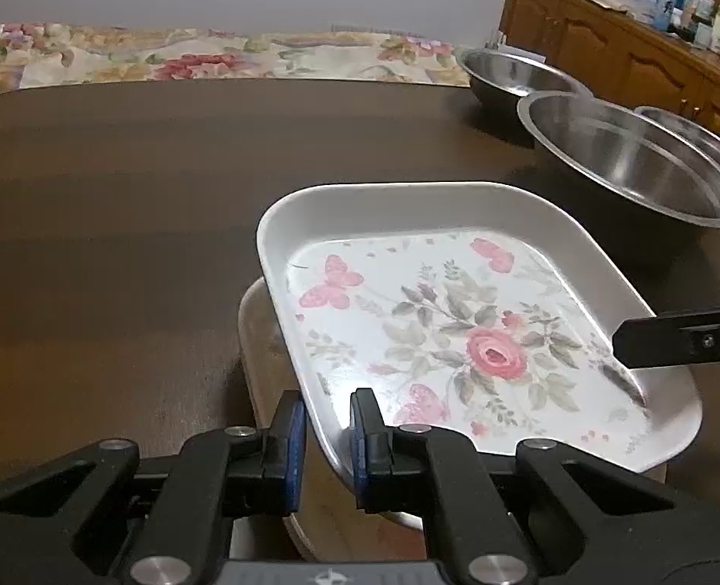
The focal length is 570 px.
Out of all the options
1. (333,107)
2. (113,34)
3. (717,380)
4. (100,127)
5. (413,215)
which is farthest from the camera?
(113,34)

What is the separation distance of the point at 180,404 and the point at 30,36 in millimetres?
1318

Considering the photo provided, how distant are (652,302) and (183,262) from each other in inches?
10.48

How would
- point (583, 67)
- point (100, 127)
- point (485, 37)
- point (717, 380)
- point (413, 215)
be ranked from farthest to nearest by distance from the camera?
point (485, 37) → point (583, 67) → point (100, 127) → point (717, 380) → point (413, 215)

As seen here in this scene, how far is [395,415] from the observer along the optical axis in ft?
0.580

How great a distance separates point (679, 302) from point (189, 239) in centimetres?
29.2

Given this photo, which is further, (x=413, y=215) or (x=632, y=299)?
(x=413, y=215)

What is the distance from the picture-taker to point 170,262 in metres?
0.269

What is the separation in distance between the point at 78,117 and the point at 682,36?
6.223ft

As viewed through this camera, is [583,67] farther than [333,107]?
Yes

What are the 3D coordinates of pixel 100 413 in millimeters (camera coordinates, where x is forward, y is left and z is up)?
(198, 97, -46)

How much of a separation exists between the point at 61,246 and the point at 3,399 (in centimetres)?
9.9

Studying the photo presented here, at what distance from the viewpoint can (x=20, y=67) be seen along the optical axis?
3.279 feet

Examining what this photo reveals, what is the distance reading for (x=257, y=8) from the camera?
1987mm

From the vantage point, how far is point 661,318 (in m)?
0.187

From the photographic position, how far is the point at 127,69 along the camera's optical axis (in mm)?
1119

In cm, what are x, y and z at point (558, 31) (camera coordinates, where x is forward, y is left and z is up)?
(193.3, -76.4, 98.3)

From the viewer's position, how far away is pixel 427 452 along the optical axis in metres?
0.098

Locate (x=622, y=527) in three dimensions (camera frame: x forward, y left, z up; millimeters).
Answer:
(68, -36, -32)

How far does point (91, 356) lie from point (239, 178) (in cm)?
15.7

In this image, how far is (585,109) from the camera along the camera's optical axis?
1.310 ft

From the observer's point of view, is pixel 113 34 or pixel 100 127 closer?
pixel 100 127

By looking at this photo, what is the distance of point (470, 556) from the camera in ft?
0.210
